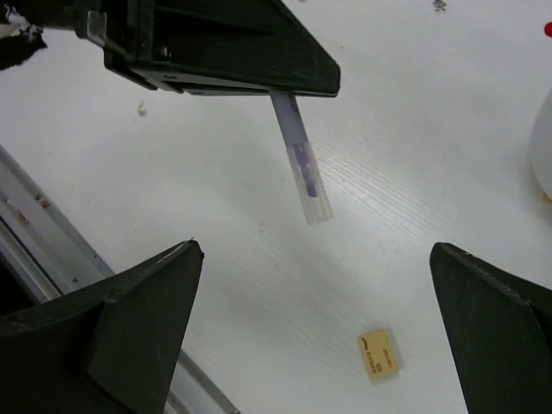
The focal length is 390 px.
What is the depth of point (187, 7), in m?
0.159
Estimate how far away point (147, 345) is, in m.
0.105
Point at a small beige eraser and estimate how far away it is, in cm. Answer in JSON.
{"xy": [381, 365], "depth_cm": 29.1}
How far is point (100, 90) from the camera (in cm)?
47.1
